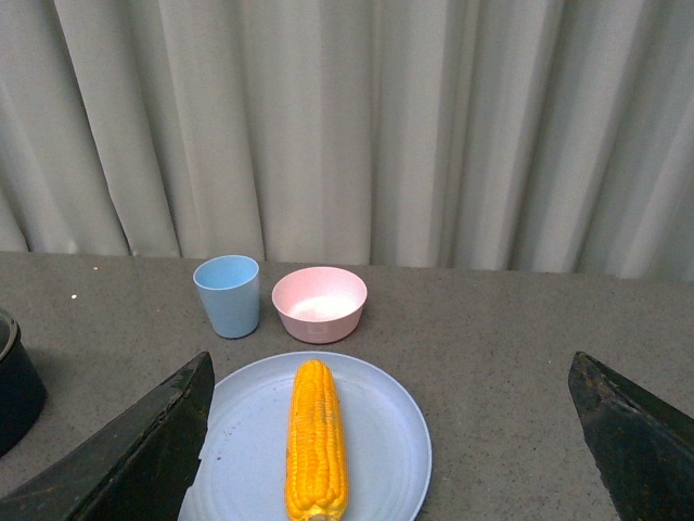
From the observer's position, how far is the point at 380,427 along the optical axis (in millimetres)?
417

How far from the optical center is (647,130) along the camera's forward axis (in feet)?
1.911

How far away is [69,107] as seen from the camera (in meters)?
0.600

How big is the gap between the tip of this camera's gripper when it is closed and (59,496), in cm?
6.4

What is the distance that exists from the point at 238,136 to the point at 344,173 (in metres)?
0.158

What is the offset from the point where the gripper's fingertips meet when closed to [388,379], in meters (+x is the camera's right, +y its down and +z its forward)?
(0.034, 0.094, 0.343)

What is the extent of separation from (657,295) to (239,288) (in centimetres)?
58.7

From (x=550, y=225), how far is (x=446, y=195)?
16.5cm

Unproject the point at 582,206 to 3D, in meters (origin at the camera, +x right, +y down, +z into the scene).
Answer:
(0.346, -0.087, 0.632)

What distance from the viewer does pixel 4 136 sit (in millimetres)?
643

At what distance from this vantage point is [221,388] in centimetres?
43.4

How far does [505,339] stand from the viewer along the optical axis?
54.0 cm

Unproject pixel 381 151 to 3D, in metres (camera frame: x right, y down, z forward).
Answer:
(0.050, -0.169, 0.639)

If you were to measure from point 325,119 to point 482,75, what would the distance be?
220 mm

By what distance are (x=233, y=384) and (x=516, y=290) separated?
1.393ft

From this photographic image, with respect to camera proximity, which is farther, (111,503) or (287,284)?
(287,284)

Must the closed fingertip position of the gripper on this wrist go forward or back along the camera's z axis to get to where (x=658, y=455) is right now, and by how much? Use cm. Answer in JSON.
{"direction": "back", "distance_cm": 2.6}

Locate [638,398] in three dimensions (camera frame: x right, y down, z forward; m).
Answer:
(0.055, 0.025, 0.080)

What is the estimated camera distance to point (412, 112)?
58.2 cm

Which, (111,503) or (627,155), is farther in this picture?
(627,155)

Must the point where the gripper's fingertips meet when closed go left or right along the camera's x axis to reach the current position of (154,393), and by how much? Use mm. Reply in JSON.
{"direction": "left", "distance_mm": 45}

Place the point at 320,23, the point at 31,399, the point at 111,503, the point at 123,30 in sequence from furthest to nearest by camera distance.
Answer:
the point at 123,30
the point at 320,23
the point at 31,399
the point at 111,503

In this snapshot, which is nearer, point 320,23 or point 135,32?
point 320,23

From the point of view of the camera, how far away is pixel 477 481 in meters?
0.376

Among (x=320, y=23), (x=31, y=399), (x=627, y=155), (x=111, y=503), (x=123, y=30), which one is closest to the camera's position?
(x=111, y=503)

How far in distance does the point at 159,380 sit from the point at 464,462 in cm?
33.6

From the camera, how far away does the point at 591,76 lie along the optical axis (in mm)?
544
